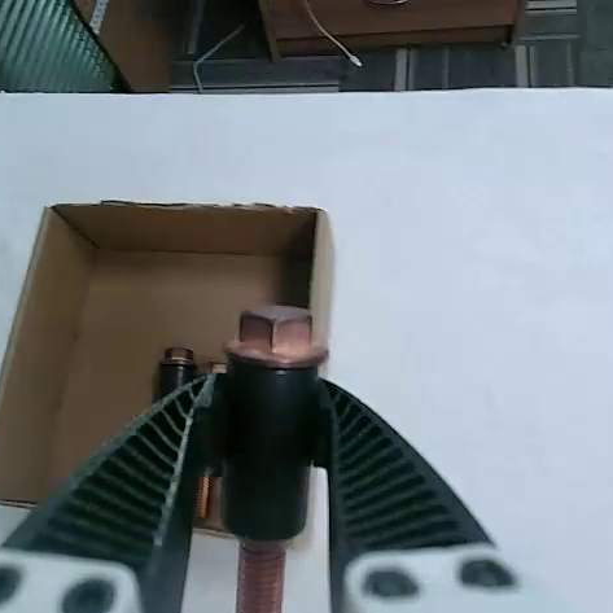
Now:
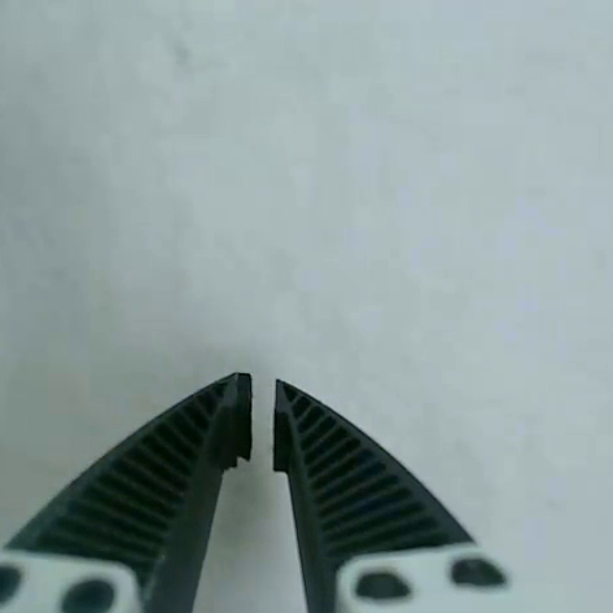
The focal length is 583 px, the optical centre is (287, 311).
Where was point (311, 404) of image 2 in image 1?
on the gripper
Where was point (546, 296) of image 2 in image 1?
out of view
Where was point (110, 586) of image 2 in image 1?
on the gripper
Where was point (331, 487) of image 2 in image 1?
on the gripper
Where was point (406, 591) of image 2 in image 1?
on the gripper
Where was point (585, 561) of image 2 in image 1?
out of view
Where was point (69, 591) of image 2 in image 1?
on the gripper
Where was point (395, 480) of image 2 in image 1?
on the gripper
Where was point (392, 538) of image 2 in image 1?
on the gripper
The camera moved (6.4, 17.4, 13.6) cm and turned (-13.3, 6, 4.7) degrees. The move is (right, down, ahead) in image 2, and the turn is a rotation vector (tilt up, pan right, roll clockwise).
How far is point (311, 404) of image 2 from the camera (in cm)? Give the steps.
In image 1: it moves with the camera, so can't triangulate
Depth by eye ~ 11.7 cm
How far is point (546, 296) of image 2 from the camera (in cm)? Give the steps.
In image 1: out of view, so can't triangulate
Depth by eye ~ 13.5 cm
